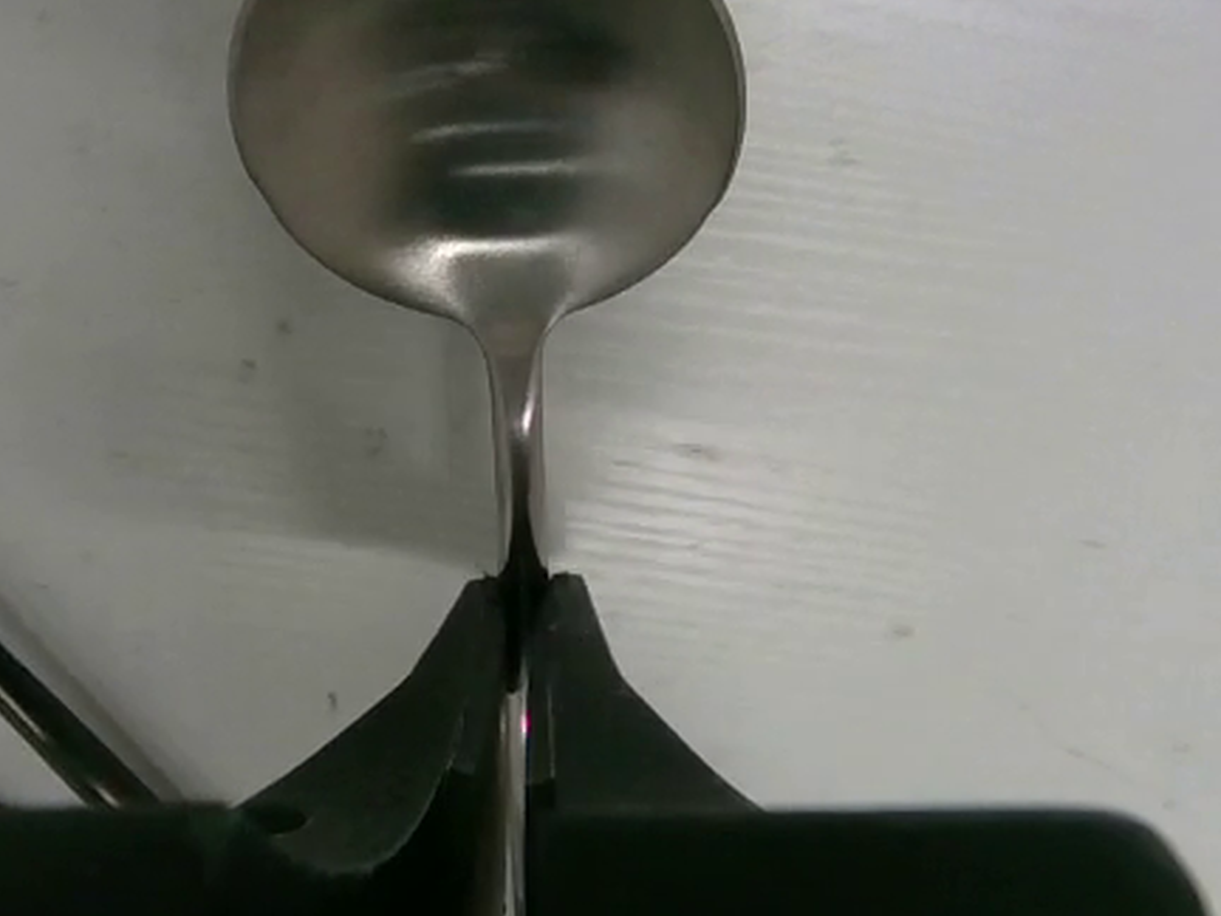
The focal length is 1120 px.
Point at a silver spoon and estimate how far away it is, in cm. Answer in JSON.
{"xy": [487, 86], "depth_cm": 11.4}
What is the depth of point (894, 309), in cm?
14.7
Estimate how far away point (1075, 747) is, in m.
0.19
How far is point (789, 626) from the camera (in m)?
0.17
